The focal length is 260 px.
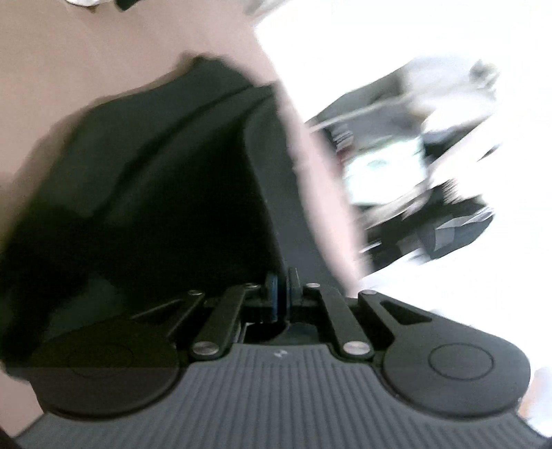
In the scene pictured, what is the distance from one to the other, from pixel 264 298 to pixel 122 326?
57mm

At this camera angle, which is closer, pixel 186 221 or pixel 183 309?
pixel 183 309

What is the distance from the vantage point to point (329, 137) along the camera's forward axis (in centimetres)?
114.3

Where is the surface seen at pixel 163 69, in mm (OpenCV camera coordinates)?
(-106, -136, 189)

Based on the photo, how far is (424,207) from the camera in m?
1.36

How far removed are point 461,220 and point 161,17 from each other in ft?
5.32

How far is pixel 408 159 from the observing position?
1.15m

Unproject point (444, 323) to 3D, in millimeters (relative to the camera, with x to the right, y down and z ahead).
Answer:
(52, 33, 64)

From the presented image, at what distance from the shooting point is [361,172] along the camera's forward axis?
4.101ft

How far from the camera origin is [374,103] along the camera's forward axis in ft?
3.35

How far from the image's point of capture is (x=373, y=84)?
948 millimetres

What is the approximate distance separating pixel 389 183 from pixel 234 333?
134.0 centimetres

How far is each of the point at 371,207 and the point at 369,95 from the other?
24.88 inches

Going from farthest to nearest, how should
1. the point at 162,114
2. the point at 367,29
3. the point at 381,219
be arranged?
1. the point at 381,219
2. the point at 367,29
3. the point at 162,114

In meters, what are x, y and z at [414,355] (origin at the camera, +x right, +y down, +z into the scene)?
(0.036, 0.036, 0.054)

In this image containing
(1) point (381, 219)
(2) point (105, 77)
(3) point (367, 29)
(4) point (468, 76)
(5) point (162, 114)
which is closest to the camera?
(2) point (105, 77)

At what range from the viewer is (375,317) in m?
0.08

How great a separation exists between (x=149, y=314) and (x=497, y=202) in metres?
1.80

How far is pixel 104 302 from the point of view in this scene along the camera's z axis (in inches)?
3.98

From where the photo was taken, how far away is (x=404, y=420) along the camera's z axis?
0.114ft

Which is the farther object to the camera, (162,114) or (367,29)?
(367,29)

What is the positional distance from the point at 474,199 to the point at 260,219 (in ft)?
5.17

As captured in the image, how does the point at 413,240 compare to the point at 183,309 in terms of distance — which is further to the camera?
the point at 413,240
